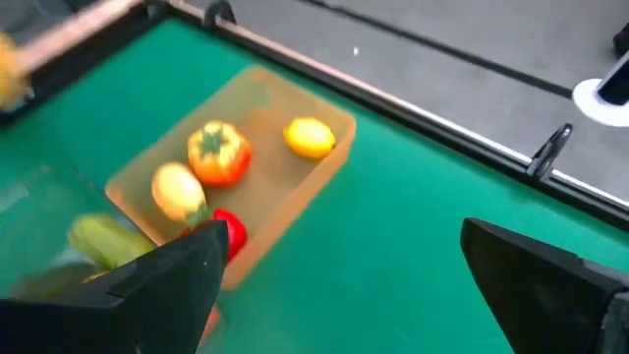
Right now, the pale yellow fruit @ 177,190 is 31.7 cm from the gripper tips.
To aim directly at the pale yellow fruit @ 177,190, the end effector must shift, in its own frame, down.
